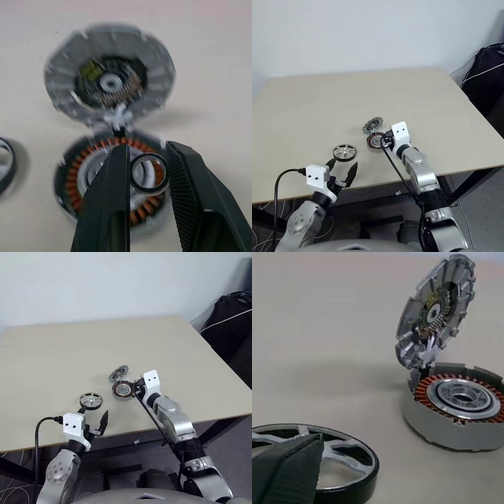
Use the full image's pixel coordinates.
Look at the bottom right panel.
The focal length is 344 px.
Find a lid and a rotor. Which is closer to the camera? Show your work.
Lid: pixel (436, 311), depth: about 25.9 cm
Rotor: pixel (344, 500), depth: about 17.1 cm
Compare the depths: 17.1 < 25.9
Answer: rotor
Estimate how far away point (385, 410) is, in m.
0.285
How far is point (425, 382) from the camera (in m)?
0.280
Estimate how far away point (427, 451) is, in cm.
24.6
